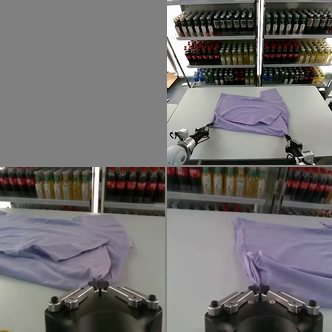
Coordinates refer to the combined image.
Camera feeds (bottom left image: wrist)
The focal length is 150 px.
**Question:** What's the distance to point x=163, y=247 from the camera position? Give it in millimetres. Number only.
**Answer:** 391

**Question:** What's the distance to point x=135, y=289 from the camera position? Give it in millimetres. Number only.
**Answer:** 268

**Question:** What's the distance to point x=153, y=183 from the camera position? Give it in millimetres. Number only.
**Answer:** 968

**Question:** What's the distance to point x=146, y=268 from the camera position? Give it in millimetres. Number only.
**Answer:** 317

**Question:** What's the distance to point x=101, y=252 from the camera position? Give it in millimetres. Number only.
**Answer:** 369

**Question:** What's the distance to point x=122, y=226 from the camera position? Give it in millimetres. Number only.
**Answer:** 506

